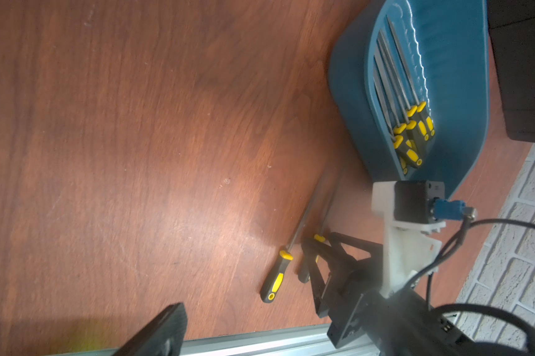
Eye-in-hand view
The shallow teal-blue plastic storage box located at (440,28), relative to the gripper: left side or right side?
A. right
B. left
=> A
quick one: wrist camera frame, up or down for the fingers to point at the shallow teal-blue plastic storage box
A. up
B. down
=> A
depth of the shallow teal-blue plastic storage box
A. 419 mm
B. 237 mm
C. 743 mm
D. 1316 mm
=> B
